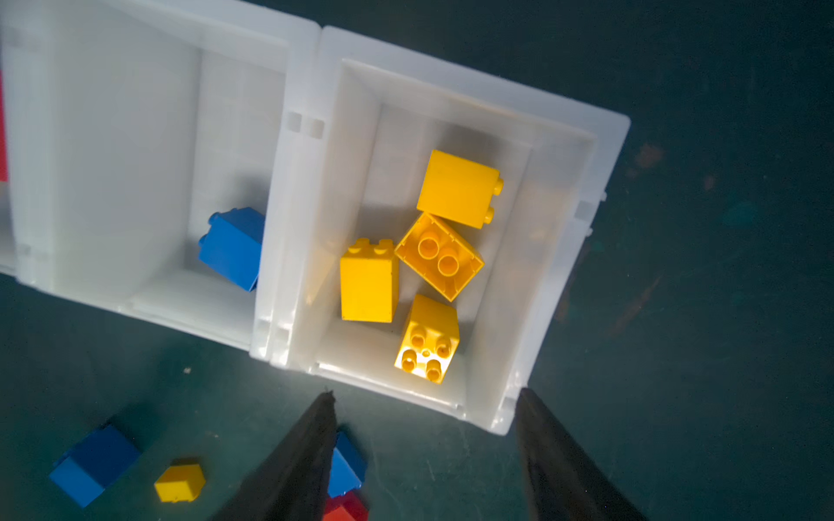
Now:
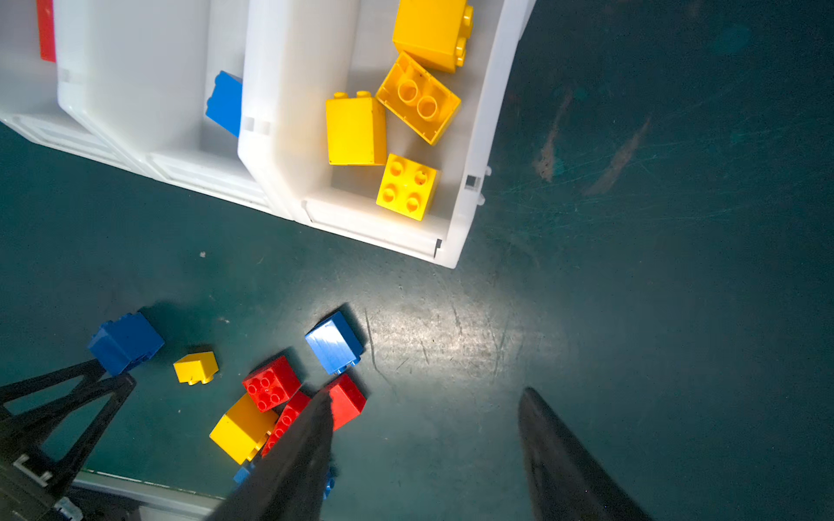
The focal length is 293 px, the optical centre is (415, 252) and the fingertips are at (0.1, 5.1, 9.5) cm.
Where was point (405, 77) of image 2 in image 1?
[427, 234]
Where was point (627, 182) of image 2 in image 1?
[636, 329]
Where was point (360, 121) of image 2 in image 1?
[379, 282]
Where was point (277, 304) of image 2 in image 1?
[274, 422]
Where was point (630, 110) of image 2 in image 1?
[643, 266]
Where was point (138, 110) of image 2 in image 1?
[114, 262]
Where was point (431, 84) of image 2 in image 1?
[454, 243]
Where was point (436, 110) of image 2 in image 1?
[457, 269]
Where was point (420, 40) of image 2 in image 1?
[448, 210]
